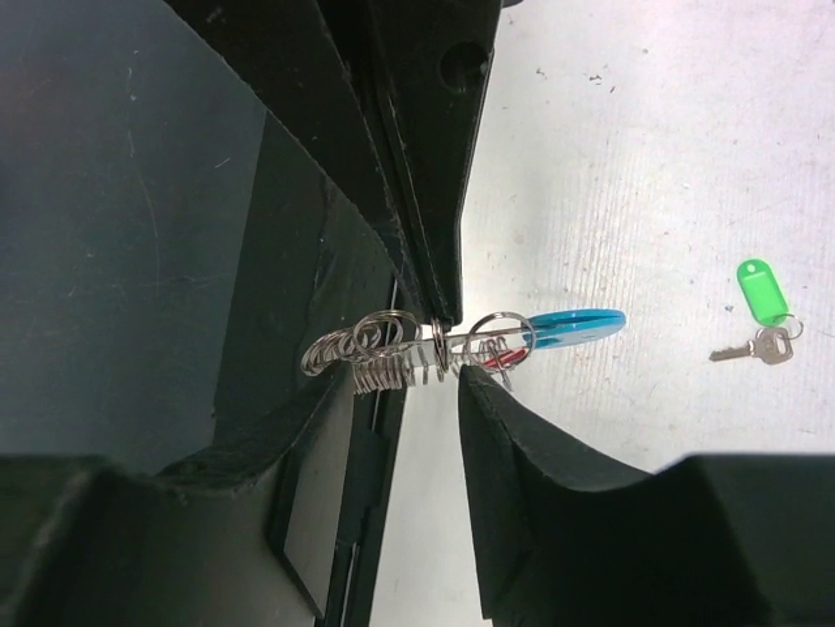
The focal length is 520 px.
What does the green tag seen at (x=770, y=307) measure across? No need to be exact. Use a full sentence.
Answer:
The physical width of the green tag seen at (x=770, y=307) comes out to 2 centimeters.
